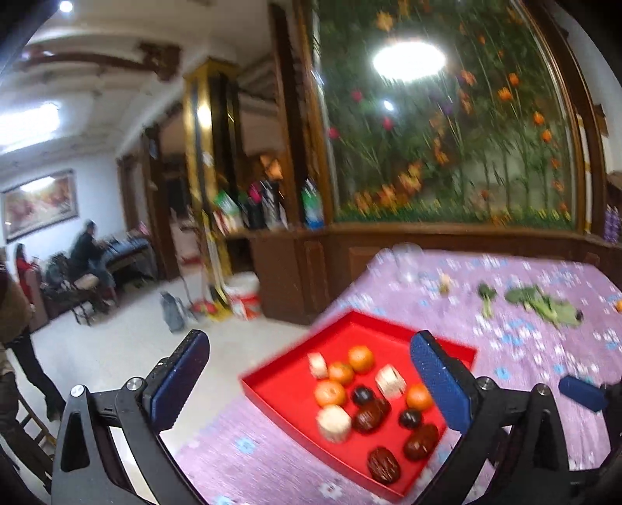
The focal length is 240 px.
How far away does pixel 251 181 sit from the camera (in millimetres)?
2154

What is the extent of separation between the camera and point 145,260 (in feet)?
10.76

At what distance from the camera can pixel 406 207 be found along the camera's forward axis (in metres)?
1.39

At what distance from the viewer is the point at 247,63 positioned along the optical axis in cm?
229.1

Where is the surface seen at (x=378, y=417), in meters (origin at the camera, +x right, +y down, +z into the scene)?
(0.072, 0.166, 0.209)

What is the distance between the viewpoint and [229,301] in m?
2.01

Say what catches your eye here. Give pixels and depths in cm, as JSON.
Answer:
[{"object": "red tray", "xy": [280, 392], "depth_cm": 27.9}]

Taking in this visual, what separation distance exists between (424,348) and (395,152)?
4.867 feet

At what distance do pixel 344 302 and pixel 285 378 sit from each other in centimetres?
25.9

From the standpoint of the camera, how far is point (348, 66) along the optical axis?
3.970ft

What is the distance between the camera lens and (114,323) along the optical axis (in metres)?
2.03

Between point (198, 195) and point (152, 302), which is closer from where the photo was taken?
point (198, 195)

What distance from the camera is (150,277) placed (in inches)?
131.72

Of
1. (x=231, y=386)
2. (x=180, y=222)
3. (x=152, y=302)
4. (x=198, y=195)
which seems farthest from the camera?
(x=180, y=222)

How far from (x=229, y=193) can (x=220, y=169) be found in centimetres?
24.6

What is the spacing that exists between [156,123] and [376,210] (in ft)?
11.63

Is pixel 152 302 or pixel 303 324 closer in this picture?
pixel 303 324

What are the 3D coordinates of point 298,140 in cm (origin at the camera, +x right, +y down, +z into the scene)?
(-9.0, -91.4, 163.0)
